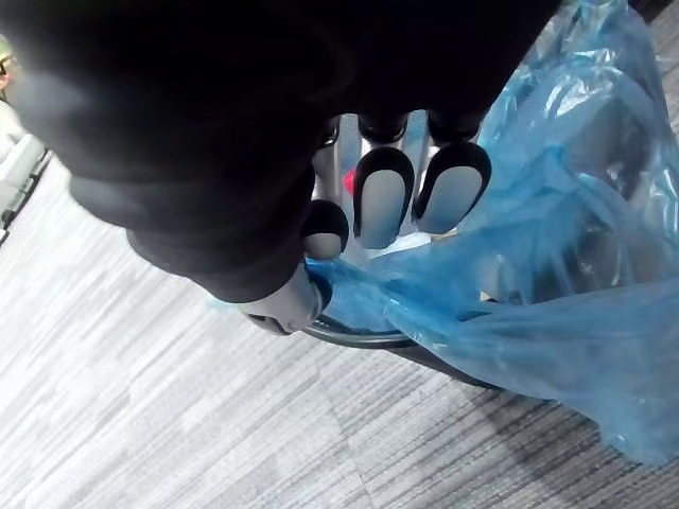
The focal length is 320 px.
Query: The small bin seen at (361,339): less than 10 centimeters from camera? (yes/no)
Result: No.
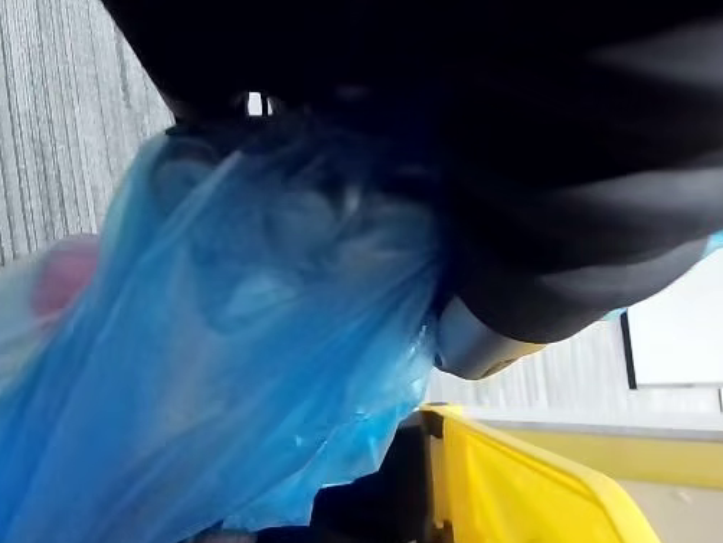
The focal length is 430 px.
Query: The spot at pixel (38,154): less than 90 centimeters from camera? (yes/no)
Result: Yes.
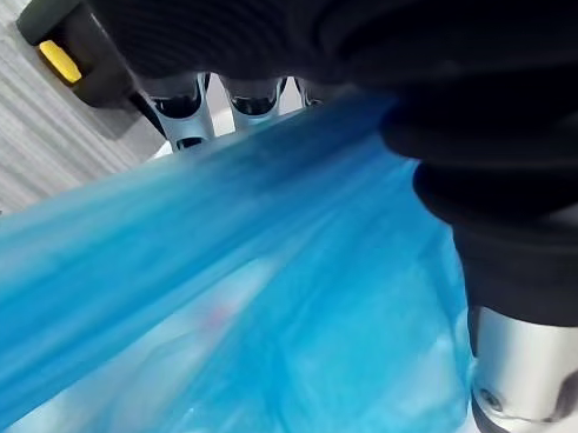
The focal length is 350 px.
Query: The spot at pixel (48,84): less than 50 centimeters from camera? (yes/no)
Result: No.
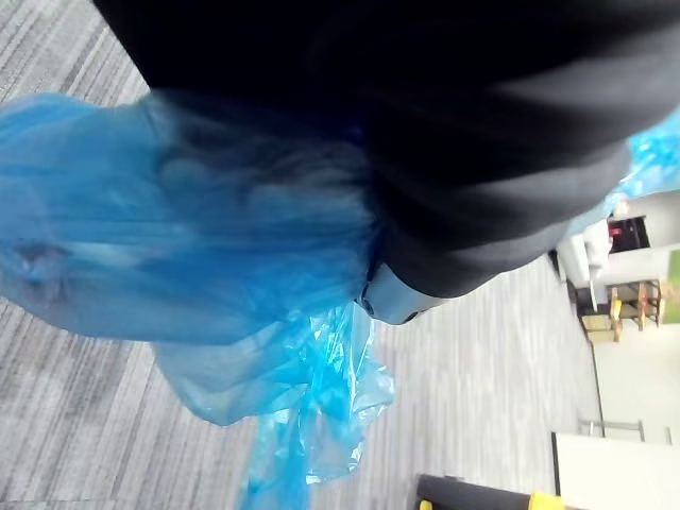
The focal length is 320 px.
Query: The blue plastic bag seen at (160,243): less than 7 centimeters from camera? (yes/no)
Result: No.
